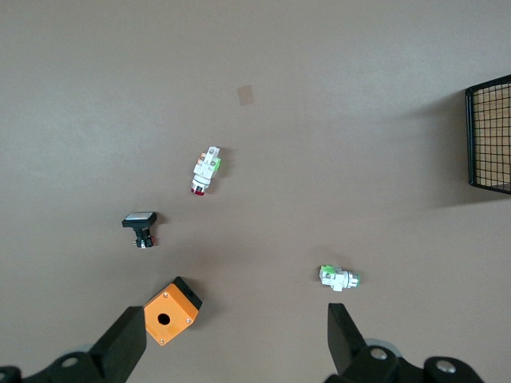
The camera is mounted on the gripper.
Scanning the image left to right, which of the small black button at <140, 225> or the white-green part without red cap at <338, 278> would the arm reach last? Answer: the white-green part without red cap
To push the small black button at <140, 225> closer to the white-green part without red cap at <338, 278>, which way in the camera image should the gripper shove it, left or right? Answer: right
